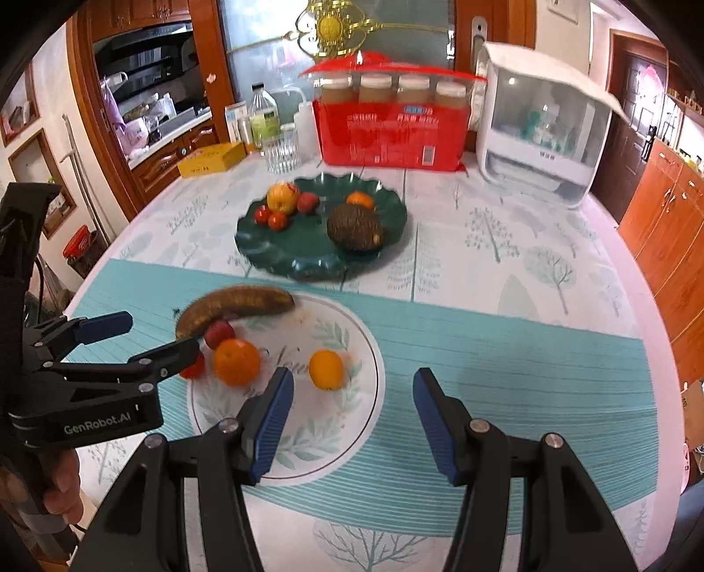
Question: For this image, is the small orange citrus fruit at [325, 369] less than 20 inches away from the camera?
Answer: Yes.

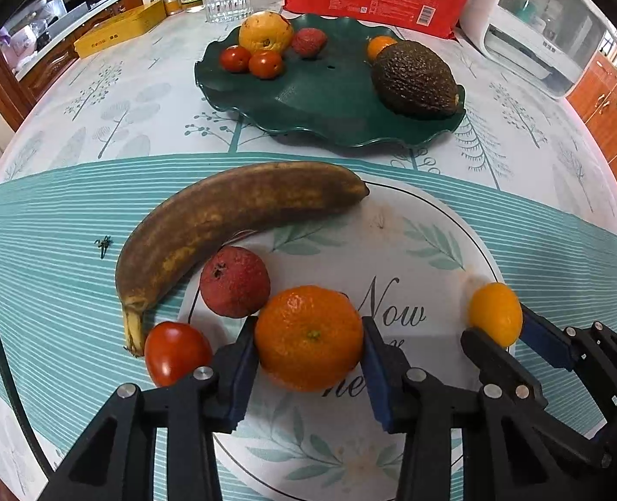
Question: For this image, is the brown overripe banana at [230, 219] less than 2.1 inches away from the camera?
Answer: No.

